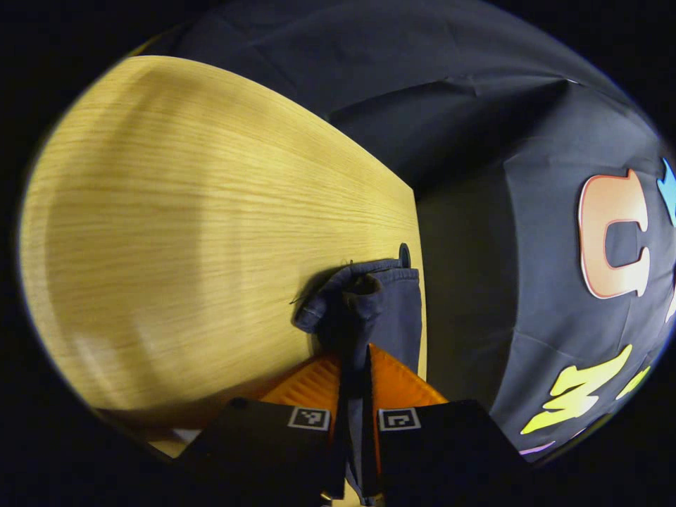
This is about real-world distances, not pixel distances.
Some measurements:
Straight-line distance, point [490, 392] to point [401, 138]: 68.7 cm.
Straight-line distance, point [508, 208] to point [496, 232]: 5.8 cm.
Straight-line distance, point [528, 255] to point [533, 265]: 2.5 cm.
